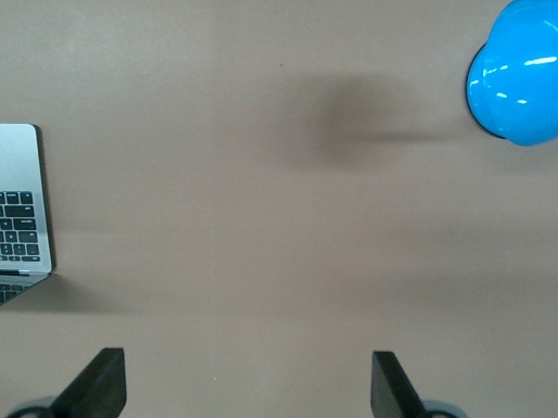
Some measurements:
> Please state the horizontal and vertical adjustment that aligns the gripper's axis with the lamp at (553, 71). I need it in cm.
20.9 to the right, 14.1 up
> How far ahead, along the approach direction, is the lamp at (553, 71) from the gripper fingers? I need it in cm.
15.1
